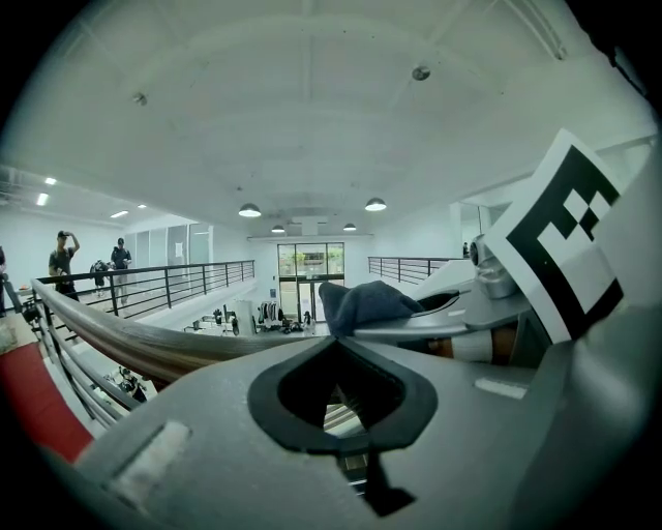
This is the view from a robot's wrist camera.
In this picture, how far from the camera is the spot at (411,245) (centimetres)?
449.5 centimetres

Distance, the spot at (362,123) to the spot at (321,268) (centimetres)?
643.3 centimetres

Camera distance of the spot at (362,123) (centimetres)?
235.8 centimetres

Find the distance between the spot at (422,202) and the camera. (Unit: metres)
3.488 metres

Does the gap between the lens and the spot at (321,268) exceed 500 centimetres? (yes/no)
yes

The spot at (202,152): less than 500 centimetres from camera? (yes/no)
yes

